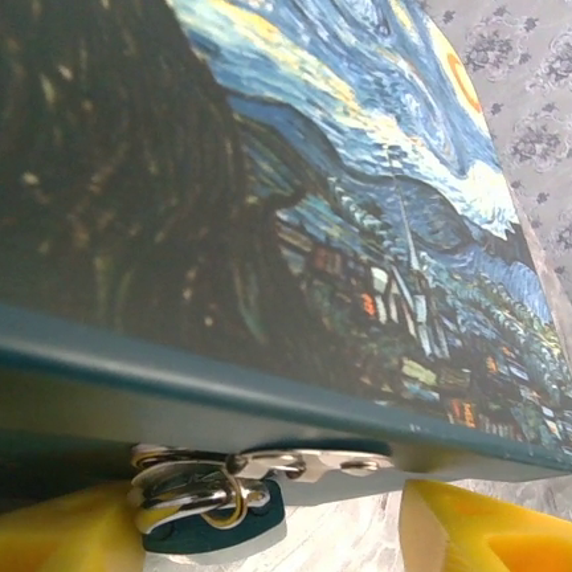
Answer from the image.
Looking at the image, the padlock at (197, 495) is positioned relative to the blue box at (233, 193) in this vertical direction: down.
In the image, the sideways direction away from the padlock at (197, 495) for the gripper is right.
